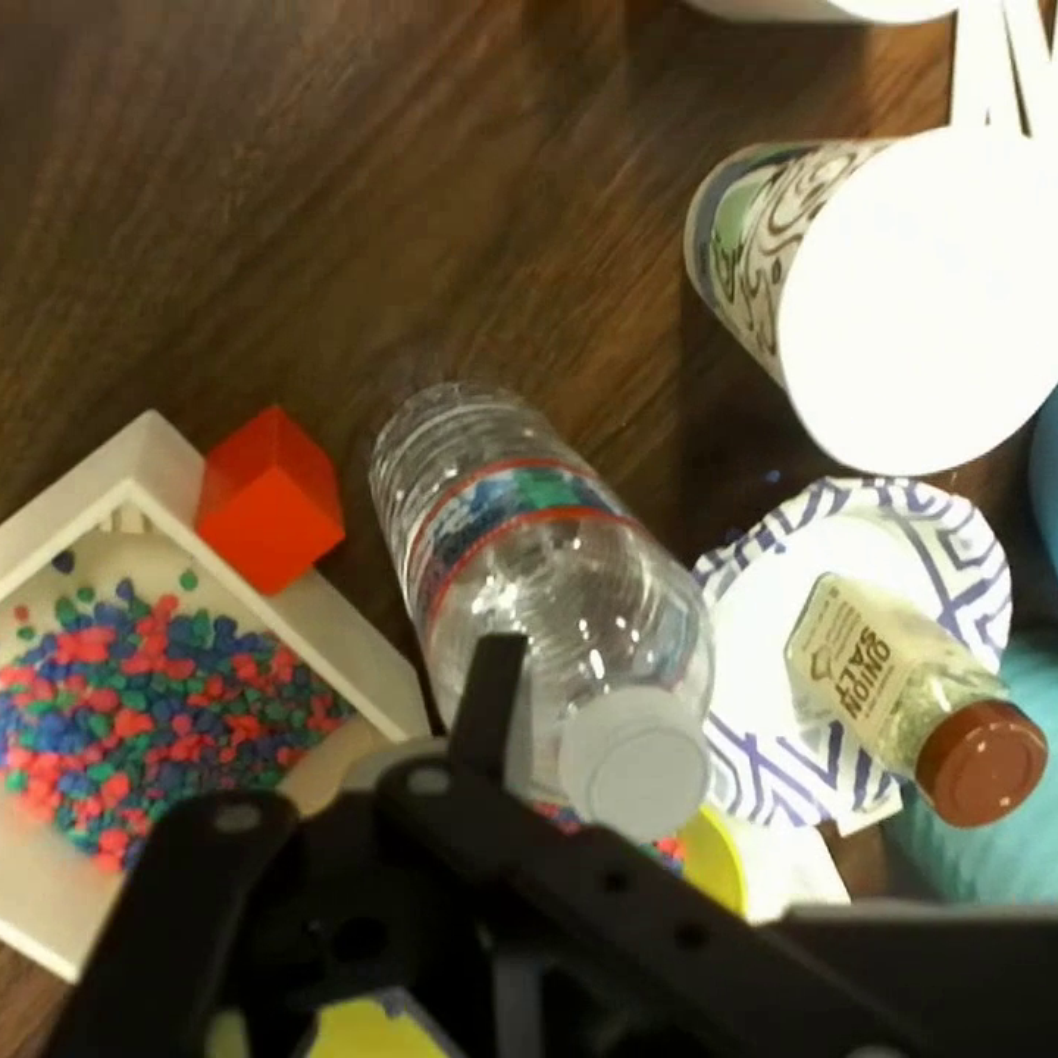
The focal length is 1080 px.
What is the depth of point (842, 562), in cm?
43.4
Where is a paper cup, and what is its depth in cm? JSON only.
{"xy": [900, 266], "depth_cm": 26.6}
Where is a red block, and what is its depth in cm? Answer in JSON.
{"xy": [266, 501], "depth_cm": 30.1}
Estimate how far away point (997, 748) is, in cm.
35.1
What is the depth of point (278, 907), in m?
0.103
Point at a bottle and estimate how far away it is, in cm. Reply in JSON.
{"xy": [886, 673], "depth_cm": 38.2}
